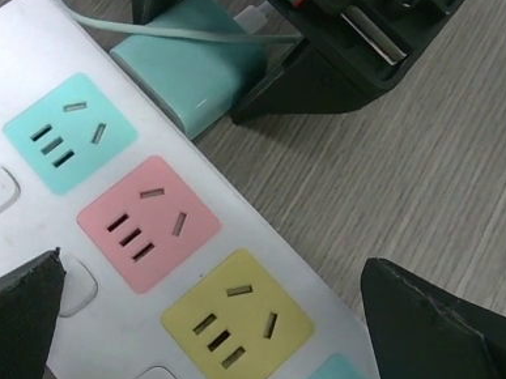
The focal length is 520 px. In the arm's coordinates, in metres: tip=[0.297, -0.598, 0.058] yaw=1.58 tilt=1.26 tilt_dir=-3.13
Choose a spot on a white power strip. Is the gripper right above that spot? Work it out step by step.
White power strip: at (217, 366)
Spot straight below the gripper: (217, 274)
Offset right in the picture ≈ 0.000 m
Offset up in the picture ≈ -0.026 m
Picture right, in the arm's axes = (cos(yaw), sin(yaw)) = (cos(1.58), sin(1.58)) = (-0.009, 1.000)
Picture up, in the arm's axes = (-sin(yaw), cos(yaw)) = (-1.000, -0.009)
Move = offset right × picture right + offset up × picture up = 0.000 × (-0.009, 1.000) + (-0.026) × (-1.000, -0.009) = (0.026, 0.000) m
Target = tip + move = (0.297, -0.598) + (0.026, 0.000) = (0.323, -0.598) m
Distance to move = √(0.026² + 0.000²) = 0.026 m
Lined up (within 0.02 m)? 0.026 ≥ 0.02, so no
